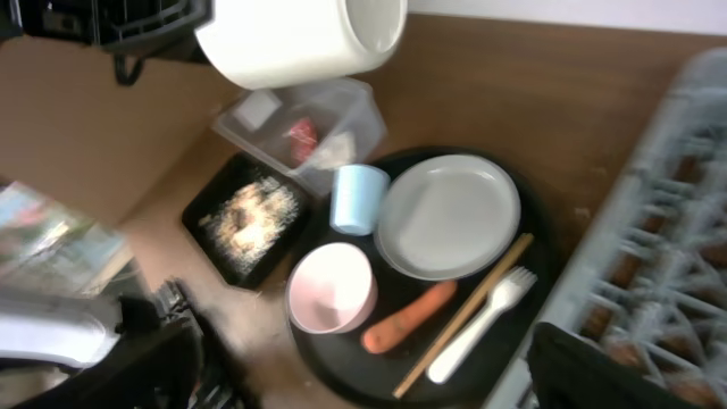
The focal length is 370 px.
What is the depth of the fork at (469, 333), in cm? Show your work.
Physical size ≈ 16.2 cm
Edge pixels: (429, 378), (528, 270)
Size in pixels = √((528 − 429)² + (378 − 270)²) = 147 px
Distance from the camera = focal length × physical size / size in pixels = 370 × 16.2 / 147 = 40.8 cm
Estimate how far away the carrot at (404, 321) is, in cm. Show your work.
Physical size ≈ 12.7 cm
Edge pixels: (364, 348), (456, 288)
Size in pixels = √((456 − 364)² + (348 − 288)²) = 110 px
Distance from the camera = focal length × physical size / size in pixels = 370 × 12.7 / 110 = 42.7 cm
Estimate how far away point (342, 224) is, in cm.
51.0
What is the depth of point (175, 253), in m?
0.743
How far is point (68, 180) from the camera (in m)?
0.794
